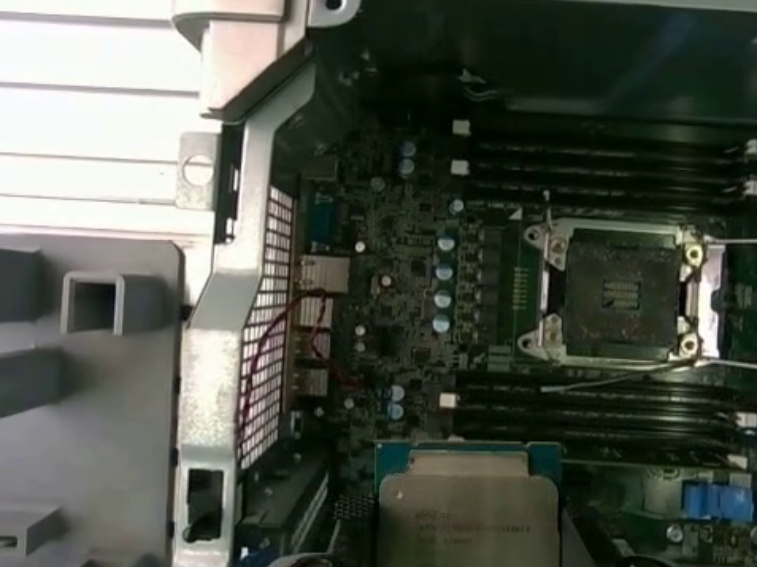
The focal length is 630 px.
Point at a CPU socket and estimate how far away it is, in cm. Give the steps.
Position in the image: (627, 288)
Endpoints: (540, 290), (712, 300)
Size in the image = √((712 − 540)² + (300 − 290)²) = 172 px
Actual size ≈ 8.6 cm
Depth = focal length × actual size ÷ size in the image = 630 × 8.6 ÷ 172 = 31.5 cm
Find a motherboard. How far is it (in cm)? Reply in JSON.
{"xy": [659, 300], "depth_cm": 32.3}
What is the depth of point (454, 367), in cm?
32.5
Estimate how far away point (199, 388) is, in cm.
17.5
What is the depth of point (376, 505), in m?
0.15
